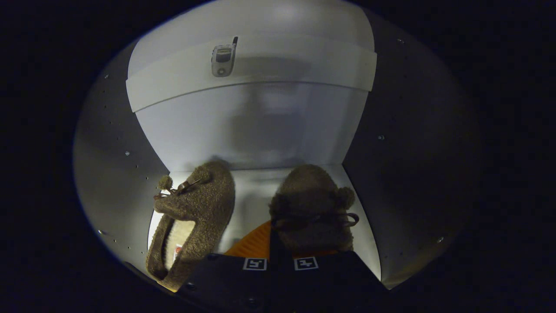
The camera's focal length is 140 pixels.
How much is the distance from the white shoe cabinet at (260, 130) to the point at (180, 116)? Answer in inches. 4.5 in
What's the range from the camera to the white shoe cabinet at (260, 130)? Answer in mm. 182 mm
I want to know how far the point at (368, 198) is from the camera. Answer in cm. 17.1 cm
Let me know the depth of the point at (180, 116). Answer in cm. 14.7 cm
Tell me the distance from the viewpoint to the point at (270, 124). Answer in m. 0.176 m
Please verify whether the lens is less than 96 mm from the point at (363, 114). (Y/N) N
